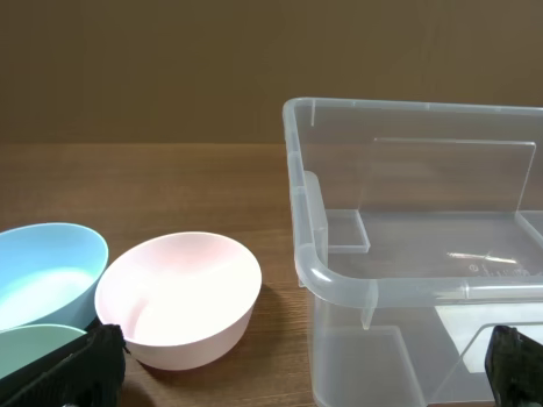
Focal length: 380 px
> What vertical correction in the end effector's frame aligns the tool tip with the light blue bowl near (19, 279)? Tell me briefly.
It's 12.6 cm down in the gripper's frame.
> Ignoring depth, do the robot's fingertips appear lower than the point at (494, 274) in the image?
Yes.
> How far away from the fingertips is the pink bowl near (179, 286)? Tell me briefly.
Close to 26.2 cm.
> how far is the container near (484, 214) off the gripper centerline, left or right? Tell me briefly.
Roughly 21.7 cm to the right for the container near (484, 214).
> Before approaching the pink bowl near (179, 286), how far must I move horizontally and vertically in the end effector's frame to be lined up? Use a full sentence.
It's 11.2 cm to the left and 13.3 cm down in the gripper's frame.
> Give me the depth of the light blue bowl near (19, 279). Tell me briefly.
It's about 32.7 cm away.
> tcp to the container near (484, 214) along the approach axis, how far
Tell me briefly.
Estimated 34.3 cm.
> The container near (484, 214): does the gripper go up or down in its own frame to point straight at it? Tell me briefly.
Move the gripper down.
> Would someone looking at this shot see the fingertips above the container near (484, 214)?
No.
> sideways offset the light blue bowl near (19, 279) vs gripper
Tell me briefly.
Best guess: 25.3 cm to the left.
